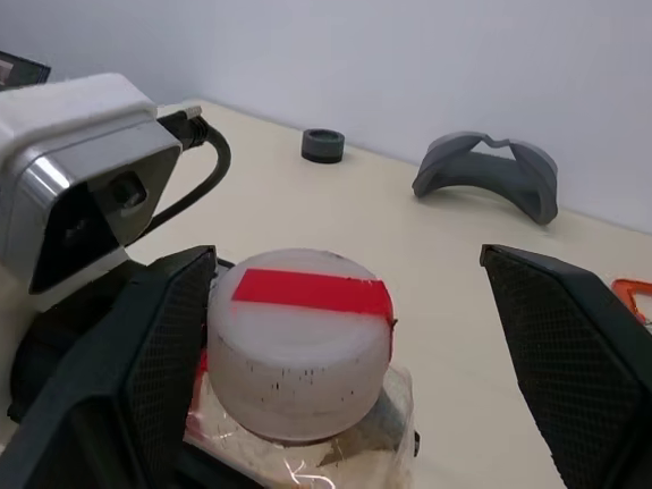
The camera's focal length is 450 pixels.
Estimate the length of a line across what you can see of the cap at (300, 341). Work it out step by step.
Physical size: about 4.6 cm
Edges: (297, 444), (303, 249)
Size in the image = sqrt((303 - 297)^2 + (444 - 249)^2) = 195 px
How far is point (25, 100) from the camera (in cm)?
9.8
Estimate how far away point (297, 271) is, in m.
0.110
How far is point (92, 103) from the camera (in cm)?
10.7
